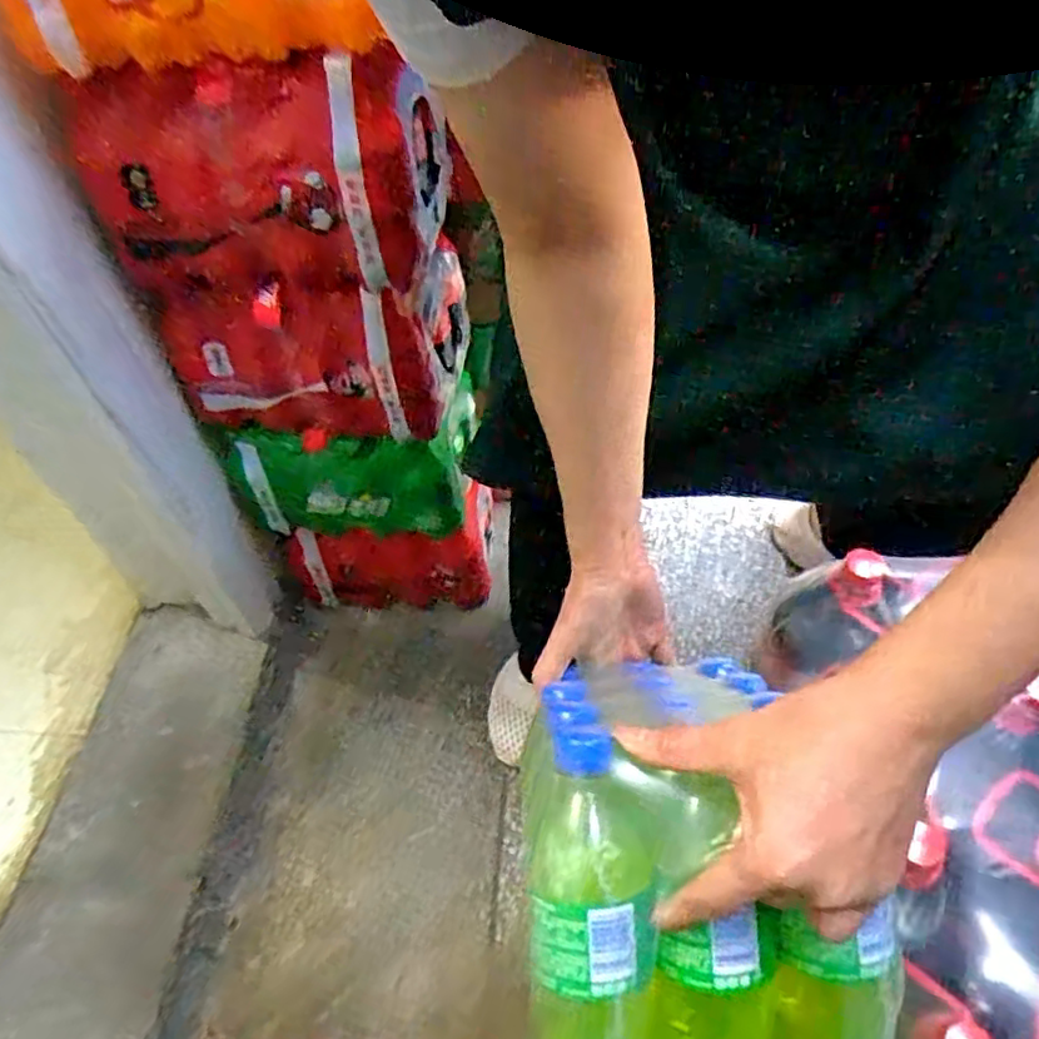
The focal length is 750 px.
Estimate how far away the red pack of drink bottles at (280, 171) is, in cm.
57.9
